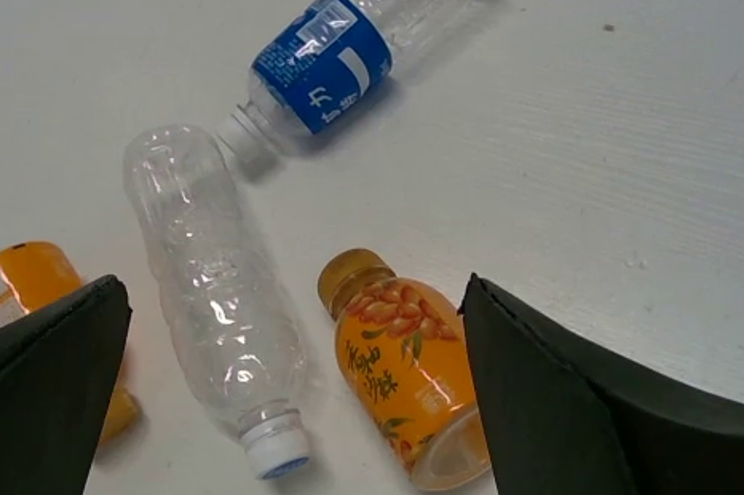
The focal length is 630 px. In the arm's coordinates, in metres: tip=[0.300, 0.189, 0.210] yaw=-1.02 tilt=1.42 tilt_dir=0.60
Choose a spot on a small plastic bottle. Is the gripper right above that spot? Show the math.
Small plastic bottle: pixel (396, 5)
Spot straight below the gripper: (400, 412)
Gap right in the picture ≈ 0.008 m
Gap up in the picture ≈ 0.252 m
Picture right, in the arm's axes = (cos(yaw), sin(yaw)) = (cos(-1.02), sin(-1.02)) = (0.523, -0.852)
Picture up, in the arm's axes = (-sin(yaw), cos(yaw)) = (0.852, 0.523)
Move = gap right × picture right + gap up × picture up = 0.008 × (0.523, -0.852) + 0.252 × (0.852, 0.523) = (0.219, 0.125) m
Goal = tip + move = (0.300, 0.189) + (0.219, 0.125) = (0.519, 0.314) m
Distance to move = √(0.219² + 0.125²) = 0.252 m
Lined up (within 0.02 m)? 0.252 ≥ 0.02, so no
